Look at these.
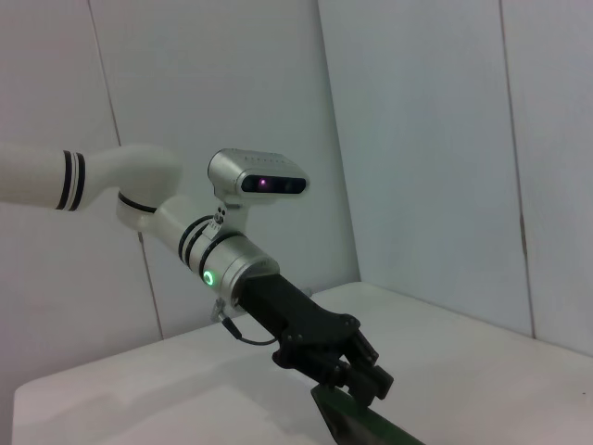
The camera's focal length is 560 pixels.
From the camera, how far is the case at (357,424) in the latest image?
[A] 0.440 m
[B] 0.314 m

[A]

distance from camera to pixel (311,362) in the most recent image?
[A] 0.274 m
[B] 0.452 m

[B]

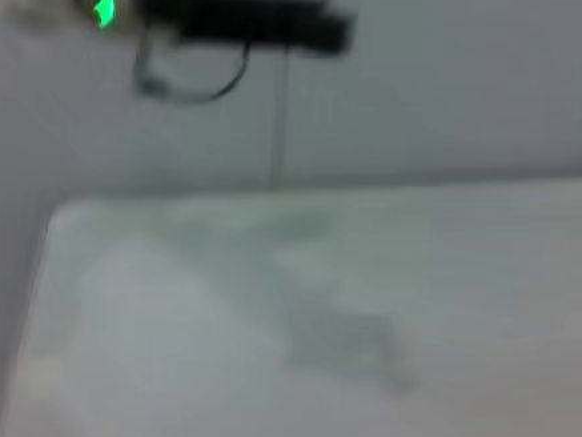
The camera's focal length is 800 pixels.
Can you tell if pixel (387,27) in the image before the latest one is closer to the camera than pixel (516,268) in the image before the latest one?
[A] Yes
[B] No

[B]

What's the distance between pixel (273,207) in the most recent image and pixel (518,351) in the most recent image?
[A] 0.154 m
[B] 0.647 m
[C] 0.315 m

[C]

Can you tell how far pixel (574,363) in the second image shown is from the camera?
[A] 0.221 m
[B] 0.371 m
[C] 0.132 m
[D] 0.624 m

[D]

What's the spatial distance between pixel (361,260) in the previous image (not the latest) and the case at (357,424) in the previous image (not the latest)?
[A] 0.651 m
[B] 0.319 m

[A]

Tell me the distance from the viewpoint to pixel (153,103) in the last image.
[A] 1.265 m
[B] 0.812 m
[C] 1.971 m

[B]

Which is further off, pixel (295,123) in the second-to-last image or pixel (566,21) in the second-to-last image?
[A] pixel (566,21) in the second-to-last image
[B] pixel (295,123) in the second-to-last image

[B]

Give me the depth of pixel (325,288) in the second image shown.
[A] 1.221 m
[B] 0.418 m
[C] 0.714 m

[C]

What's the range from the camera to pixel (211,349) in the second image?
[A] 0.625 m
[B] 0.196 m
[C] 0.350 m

[A]

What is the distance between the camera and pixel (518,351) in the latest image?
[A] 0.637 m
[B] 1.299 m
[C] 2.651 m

[A]

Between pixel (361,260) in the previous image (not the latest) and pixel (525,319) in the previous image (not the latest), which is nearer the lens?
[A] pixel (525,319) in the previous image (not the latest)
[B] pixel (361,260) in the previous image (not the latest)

[A]

